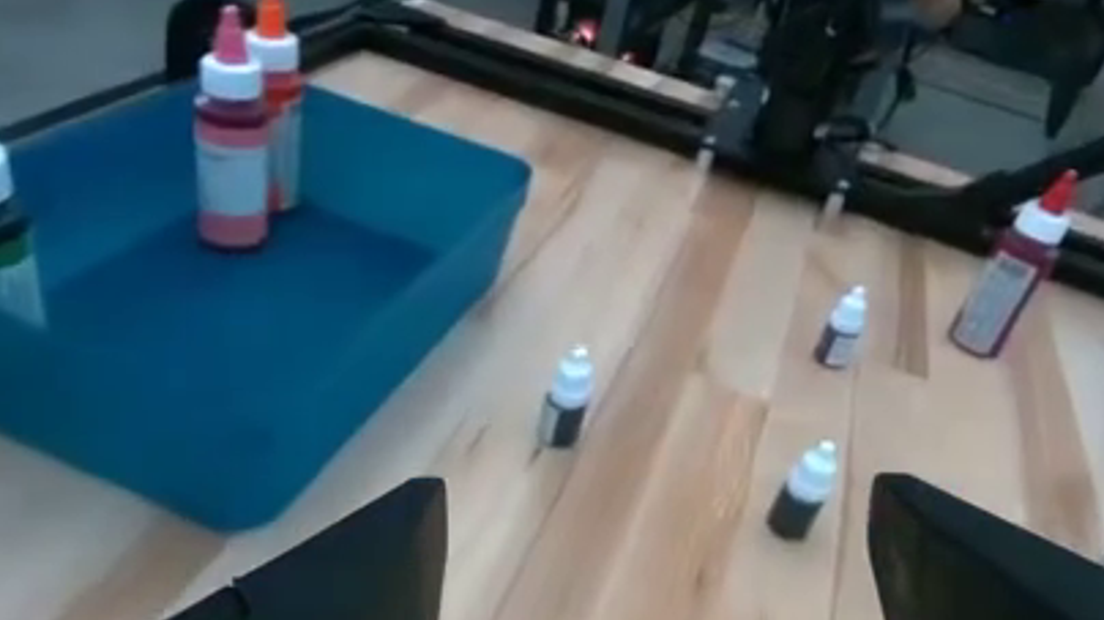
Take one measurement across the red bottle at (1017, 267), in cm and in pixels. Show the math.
Real size ≈ 12.1 cm
Edge pixels: (971, 354), (1068, 173)
Size in pixels = √((1068 − 971)² + (354 − 173)²) = 205 px
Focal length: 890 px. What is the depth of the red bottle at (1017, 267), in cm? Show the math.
Depth = focal length × real size ÷ size in pixels = 890 × 12.1 ÷ 205 = 52.5 cm
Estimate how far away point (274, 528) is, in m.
0.33
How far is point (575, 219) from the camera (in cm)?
59.1
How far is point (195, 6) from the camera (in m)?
0.65
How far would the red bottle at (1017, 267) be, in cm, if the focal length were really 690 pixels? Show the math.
Depth = focal length × real size ÷ size in pixels = 690 × 12.1 ÷ 205 = 40.7 cm
